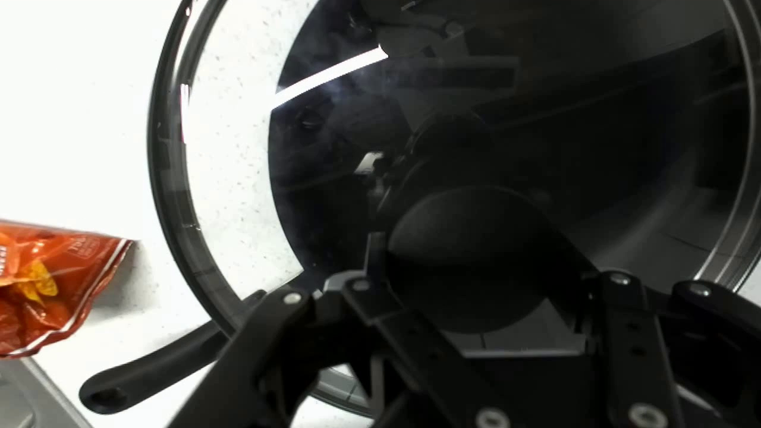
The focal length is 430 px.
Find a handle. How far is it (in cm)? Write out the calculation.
Position in the image: (154, 366)
Endpoints: (147, 355), (163, 389)
Apparent span = sqrt((163 - 147)^2 + (389 - 355)^2) = 38 px
Real span ≈ 2.5 cm
Depth = focal length * real span / apparent span = 430 * 2.5 / 38 = 28.3 cm
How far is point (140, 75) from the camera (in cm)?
28.6
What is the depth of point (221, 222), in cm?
33.1
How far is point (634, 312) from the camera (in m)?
0.098
